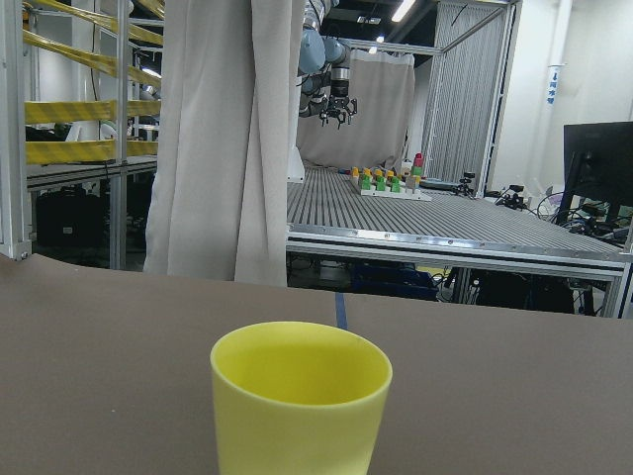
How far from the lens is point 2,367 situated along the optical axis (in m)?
0.322

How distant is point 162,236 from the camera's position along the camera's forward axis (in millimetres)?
984

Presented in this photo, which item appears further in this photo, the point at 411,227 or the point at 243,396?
the point at 411,227

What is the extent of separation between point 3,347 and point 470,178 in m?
2.229

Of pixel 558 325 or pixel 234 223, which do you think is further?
pixel 234 223

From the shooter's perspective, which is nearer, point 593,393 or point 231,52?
point 593,393

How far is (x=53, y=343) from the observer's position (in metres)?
0.363

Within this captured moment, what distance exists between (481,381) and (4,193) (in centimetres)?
53.3

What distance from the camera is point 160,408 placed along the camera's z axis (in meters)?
0.294

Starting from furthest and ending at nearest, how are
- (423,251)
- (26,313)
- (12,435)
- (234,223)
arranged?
(423,251) > (234,223) > (26,313) > (12,435)

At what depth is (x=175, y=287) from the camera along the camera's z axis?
519mm

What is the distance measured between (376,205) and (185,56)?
898mm

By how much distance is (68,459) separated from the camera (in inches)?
9.50

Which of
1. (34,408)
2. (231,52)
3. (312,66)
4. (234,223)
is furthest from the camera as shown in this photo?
(312,66)

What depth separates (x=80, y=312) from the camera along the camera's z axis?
42.8 cm

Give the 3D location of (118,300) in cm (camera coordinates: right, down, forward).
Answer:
(-20.2, 6.1, 46.6)

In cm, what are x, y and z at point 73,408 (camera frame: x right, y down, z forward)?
(-15.1, 10.4, 28.5)

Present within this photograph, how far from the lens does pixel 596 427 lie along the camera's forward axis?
12.72 inches

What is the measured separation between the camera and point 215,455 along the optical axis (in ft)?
0.837

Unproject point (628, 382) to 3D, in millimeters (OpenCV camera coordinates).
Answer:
(270, 123, 396)

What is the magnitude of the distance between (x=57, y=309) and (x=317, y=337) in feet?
1.047

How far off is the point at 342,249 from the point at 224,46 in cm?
52.5

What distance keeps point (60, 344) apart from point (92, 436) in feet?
0.425
